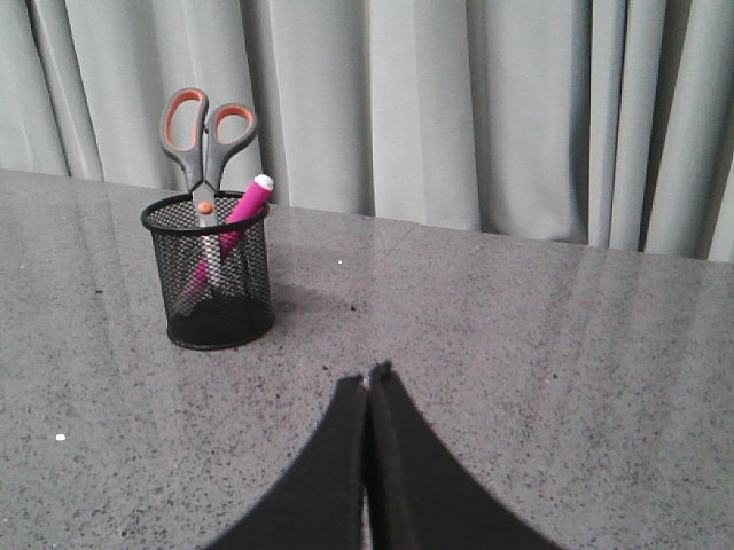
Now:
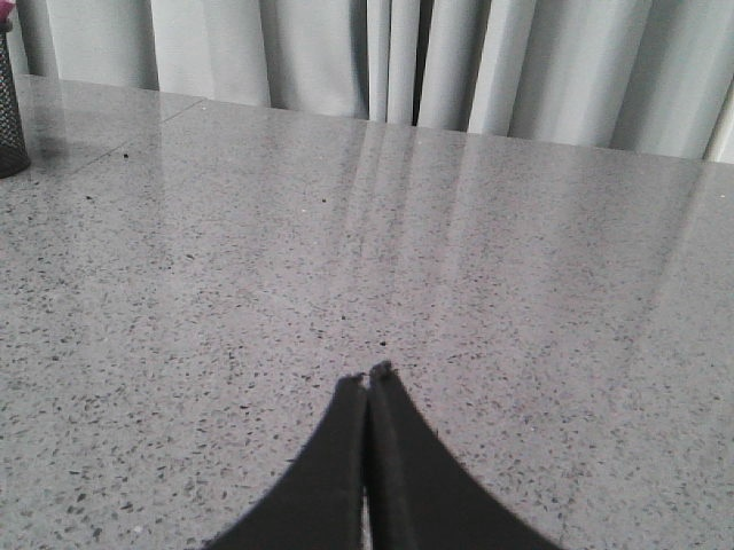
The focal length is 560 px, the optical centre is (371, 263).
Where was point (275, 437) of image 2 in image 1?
out of view
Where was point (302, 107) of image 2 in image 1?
[513, 228]
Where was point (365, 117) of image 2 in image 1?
[583, 240]
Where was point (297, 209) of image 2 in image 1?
[527, 389]
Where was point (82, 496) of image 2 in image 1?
out of view
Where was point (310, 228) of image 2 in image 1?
[545, 422]
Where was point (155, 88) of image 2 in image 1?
[371, 214]
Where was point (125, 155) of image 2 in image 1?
[352, 307]
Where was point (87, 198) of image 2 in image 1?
[324, 369]
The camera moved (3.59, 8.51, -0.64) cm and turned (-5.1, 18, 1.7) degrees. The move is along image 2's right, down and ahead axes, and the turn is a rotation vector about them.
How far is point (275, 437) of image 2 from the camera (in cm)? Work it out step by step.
In image 1: out of view, so can't triangulate
Depth by eye ~ 20.6 cm
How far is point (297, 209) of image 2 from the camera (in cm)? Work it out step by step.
In image 1: (527, 389)
Lens distortion: small
With the camera's turn undone = (527, 389) rotated by (5.1, -18, -1.7) degrees = (349, 332)
Parallax in y = 332 - 209 = 123 px
Pixels from centre = 332 - 263 = 69 px
Depth = (focal length * move down - pixels from centre * move ahead) / parallax = (560 * 8.51 - 69 * (-0.64)) / 123 = (4765.6 - (-44.16)) / 123 = 4809.76 / 123 = 39.1 cm
